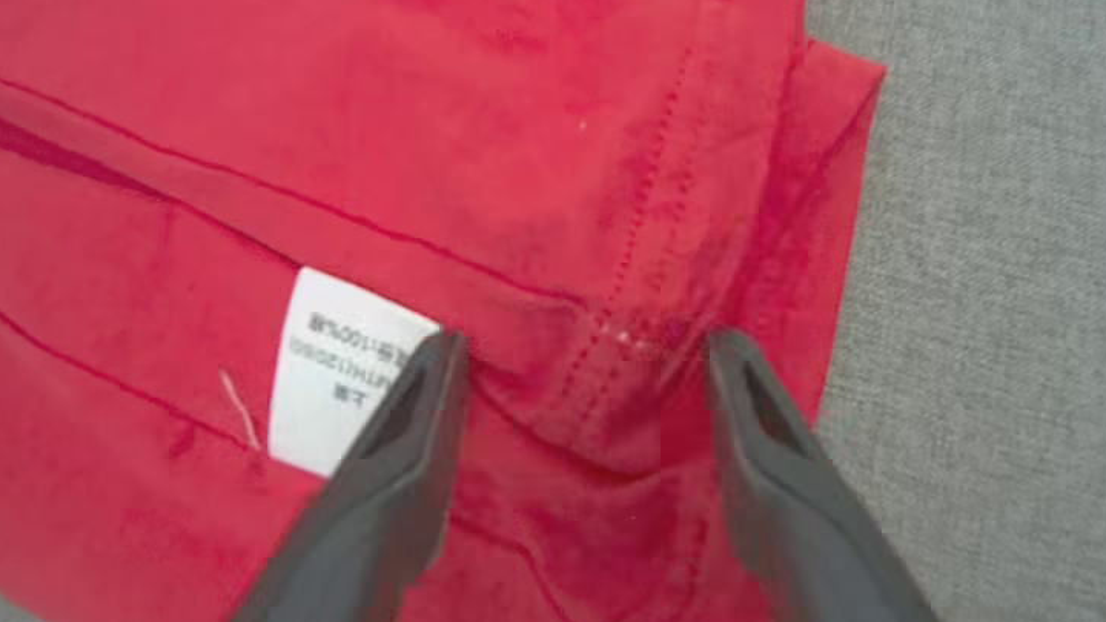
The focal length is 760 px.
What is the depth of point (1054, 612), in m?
0.11
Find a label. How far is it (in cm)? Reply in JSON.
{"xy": [355, 334], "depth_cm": 11.0}
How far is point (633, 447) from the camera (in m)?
0.10
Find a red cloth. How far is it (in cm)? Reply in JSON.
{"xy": [129, 26], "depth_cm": 12.5}
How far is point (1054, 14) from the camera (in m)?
0.14
